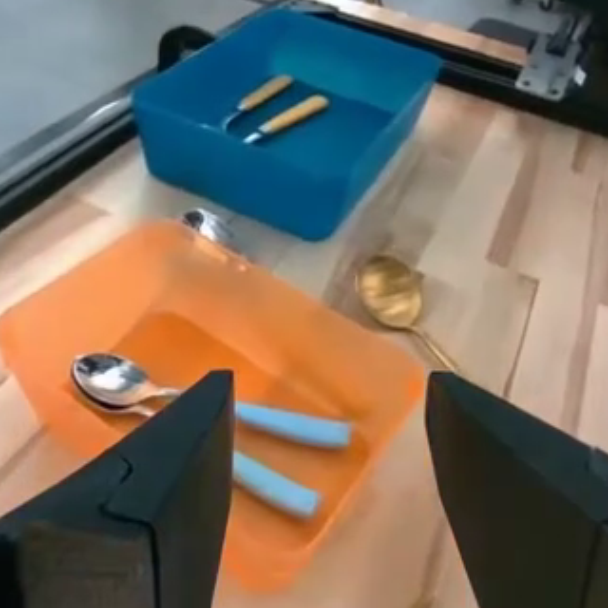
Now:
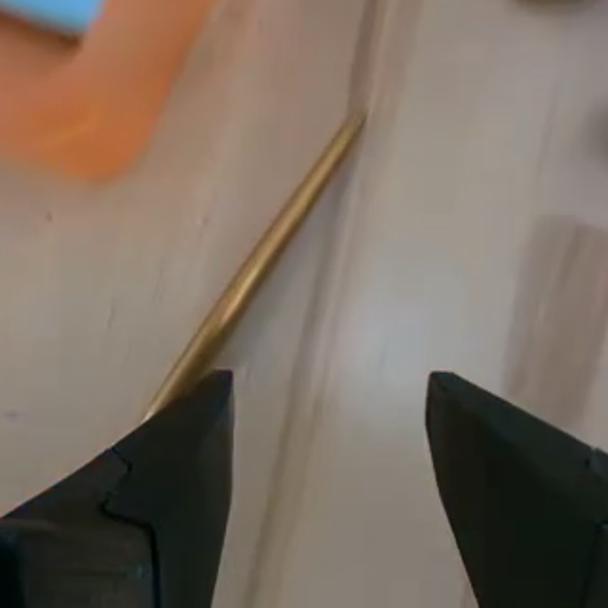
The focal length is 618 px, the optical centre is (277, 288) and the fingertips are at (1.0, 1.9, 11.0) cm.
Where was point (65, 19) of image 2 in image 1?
[296, 509]
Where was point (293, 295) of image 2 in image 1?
out of view
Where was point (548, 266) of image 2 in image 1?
out of view
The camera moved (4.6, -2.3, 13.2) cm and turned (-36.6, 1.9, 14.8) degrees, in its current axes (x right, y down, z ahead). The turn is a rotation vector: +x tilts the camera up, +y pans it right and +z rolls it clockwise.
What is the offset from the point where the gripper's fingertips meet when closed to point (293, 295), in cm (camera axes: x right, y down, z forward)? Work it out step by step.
Match in image 1: out of view, so can't triangulate
Estimated depth ≈ 17.3 cm
Right of the camera = (x - centre x) · depth / focal length = (293 - 277) · 17.3 / 618 = 0.4 cm
Down from the camera = (y - centre y) · depth / focal length = (295 - 288) · 17.3 / 618 = 0.2 cm
Offset = (right, down, depth) - fingertips = (0.4, 0.2, 17.3) - (1.0, 1.9, 11.0) = (-0.6, -1.7, 6.3) cm
Would closing now pinch that exact spot? no
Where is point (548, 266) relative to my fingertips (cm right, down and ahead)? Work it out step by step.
Match in image 1: out of view, so can't triangulate
Estimated depth ≈ 17.5 cm
Right of the camera = (x - centre x) · depth / focal length = (548 - 277) · 17.5 / 618 = 7.7 cm
Down from the camera = (y - centre y) · depth / focal length = (266 - 288) · 17.5 / 618 = -0.6 cm
Offset = (right, down, depth) - fingertips = (7.7, -0.6, 17.5) - (1.0, 1.9, 11.0) = (6.7, -2.5, 6.5) cm
Would closing now pinch that exact spot? no
